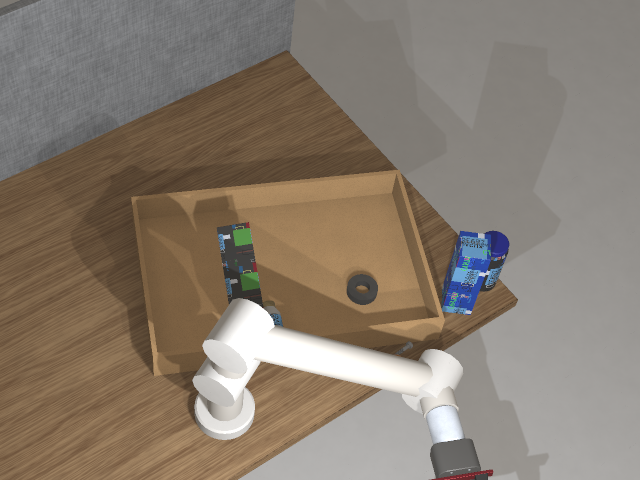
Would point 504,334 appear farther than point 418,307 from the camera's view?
Yes

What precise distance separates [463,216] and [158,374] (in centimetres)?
136.5

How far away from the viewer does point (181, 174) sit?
8.763 ft

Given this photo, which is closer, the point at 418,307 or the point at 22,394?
the point at 22,394

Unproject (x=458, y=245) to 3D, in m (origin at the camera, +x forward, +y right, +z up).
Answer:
(2.387, 0.282, -0.011)

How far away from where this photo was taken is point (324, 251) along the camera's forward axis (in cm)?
258.0

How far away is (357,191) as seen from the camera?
8.729ft

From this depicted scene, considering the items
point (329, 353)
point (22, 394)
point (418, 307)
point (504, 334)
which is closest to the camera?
point (329, 353)

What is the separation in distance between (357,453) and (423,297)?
2.085ft

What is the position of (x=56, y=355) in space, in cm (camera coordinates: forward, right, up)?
(237.5, -53.3, -23.4)

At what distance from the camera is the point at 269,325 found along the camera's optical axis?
81.38 inches

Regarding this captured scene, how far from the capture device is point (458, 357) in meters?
3.177

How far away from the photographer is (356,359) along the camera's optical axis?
2.171 m

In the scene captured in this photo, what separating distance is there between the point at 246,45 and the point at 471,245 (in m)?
0.810

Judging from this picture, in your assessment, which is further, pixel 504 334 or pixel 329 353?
pixel 504 334

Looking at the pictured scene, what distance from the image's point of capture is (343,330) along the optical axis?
2383 mm

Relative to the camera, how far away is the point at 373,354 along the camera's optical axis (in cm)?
220.3

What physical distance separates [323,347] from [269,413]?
28.1cm

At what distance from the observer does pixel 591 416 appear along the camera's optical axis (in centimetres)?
310.9

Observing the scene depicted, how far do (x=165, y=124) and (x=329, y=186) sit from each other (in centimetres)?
43.2

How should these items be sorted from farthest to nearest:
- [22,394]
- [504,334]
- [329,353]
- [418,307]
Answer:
[504,334] → [418,307] → [22,394] → [329,353]

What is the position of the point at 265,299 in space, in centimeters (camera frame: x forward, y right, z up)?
(249.4, -11.6, -12.6)

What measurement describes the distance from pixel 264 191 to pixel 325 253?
0.631ft
